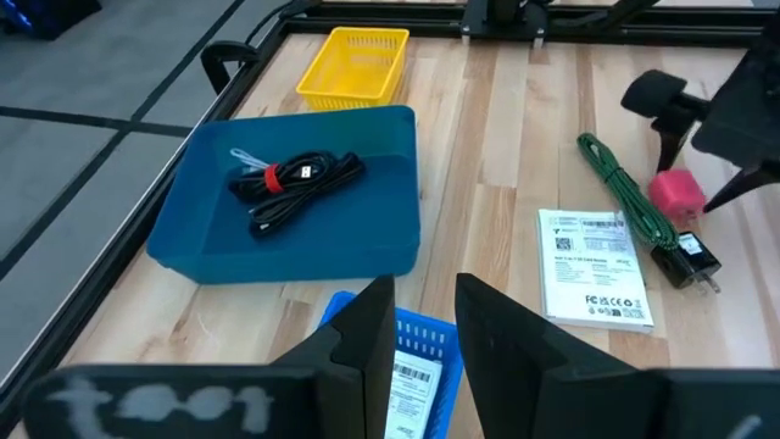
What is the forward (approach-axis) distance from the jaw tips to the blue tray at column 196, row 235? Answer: roughly 0.301 m
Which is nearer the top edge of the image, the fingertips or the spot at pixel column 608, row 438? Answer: the fingertips
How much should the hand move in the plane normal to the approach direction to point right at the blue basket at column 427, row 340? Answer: right: 0.016 m / down: 0.139 m
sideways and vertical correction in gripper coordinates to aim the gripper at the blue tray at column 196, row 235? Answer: left: 0.225 m / down: 0.103 m
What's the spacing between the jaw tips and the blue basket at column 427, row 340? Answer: roughly 0.218 m
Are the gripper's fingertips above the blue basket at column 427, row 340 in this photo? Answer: yes
